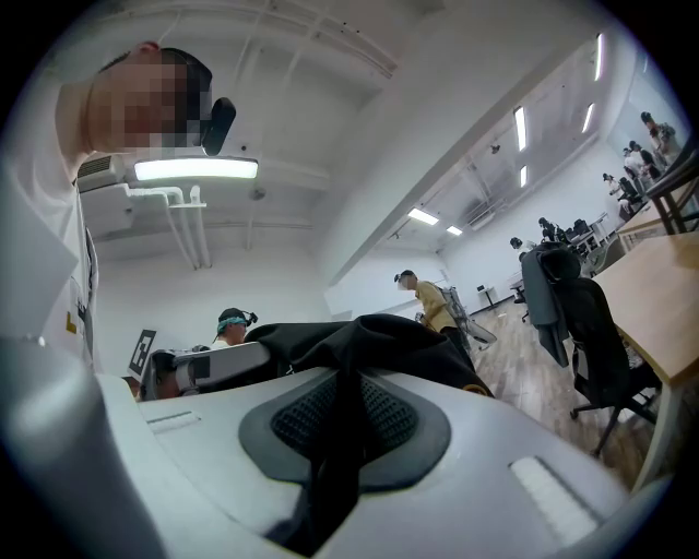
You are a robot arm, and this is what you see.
Prompt: What is the depth value of the spot at pixel x=380, y=283?
Response: About 4.00 m.

Prompt: What is the depth value of the spot at pixel x=232, y=207?
Response: About 2.03 m.

Prompt: What is the depth value of the spot at pixel x=246, y=166?
Response: About 1.26 m.

Prompt: What is the depth value of the spot at pixel x=318, y=212?
Response: About 2.69 m.

